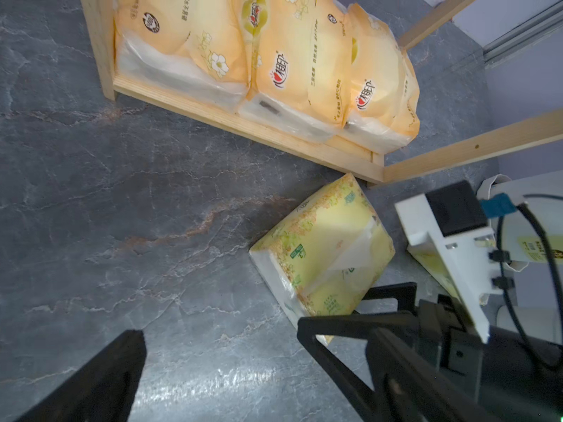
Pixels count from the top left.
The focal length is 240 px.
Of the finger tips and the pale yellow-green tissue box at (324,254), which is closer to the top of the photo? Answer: the pale yellow-green tissue box at (324,254)
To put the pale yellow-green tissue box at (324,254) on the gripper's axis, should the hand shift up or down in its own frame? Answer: down
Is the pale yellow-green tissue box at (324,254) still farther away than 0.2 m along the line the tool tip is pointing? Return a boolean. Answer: false
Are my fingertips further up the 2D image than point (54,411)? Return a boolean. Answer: true
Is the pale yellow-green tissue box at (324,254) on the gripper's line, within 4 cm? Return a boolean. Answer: false
